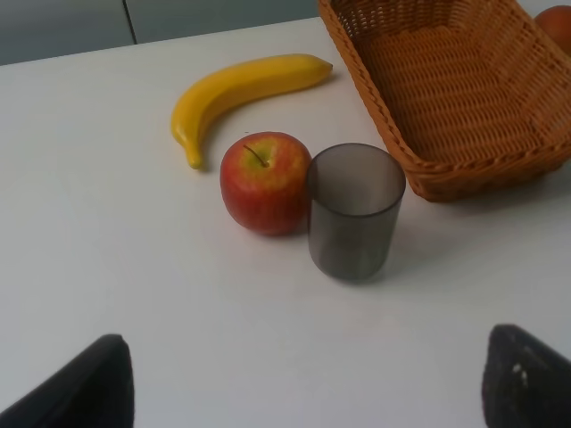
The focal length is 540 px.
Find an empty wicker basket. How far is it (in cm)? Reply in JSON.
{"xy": [481, 165], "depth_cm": 41.5}
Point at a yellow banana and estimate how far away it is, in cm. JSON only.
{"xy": [241, 89], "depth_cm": 54.1}
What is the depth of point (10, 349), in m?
0.396
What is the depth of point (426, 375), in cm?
38.6
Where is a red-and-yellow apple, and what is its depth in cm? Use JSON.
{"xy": [264, 181], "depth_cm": 41.0}
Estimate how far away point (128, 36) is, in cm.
66.9
